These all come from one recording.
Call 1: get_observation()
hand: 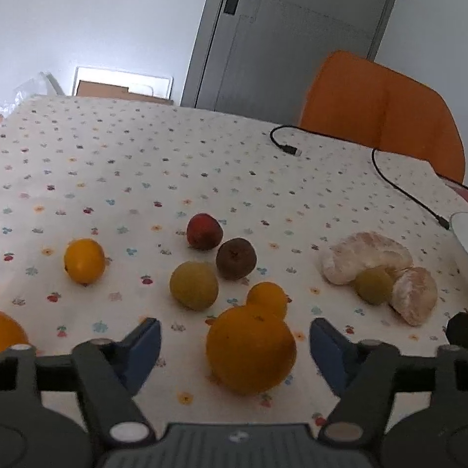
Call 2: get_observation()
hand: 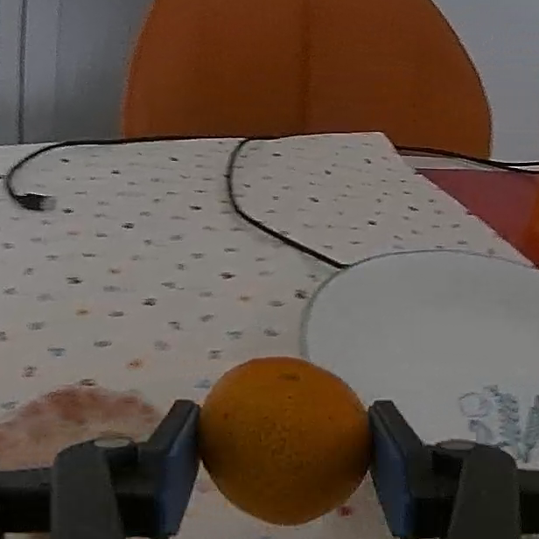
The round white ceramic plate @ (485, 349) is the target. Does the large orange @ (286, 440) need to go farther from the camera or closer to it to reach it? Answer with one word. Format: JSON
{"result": "farther"}
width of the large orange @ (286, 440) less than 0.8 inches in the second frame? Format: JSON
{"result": false}
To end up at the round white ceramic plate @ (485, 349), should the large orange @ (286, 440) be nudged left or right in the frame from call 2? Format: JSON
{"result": "right"}
